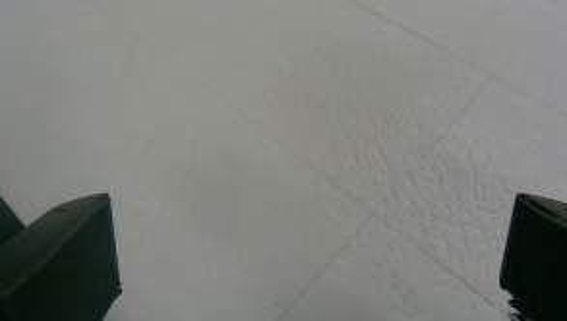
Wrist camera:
### The spot at 238,109: how much farther than the spot at 467,207 in mm? Just the number.
35

### Estimate, in the real 3D scene, the distance from the spot at 531,161 to the spot at 426,22. Measure in mm. Just the number.
90

### Can you estimate how far the spot at 467,207 is from the spot at 238,109 in mm? Just the number.
114

### Say which is nearer to the lens: the spot at 399,72 or the spot at 531,161.
spot at 531,161

### which is nearer, the spot at 426,22 or the spot at 113,312
spot at 113,312

### How far is the spot at 184,302 from me, looking through this camera in mm? Just the number.
170

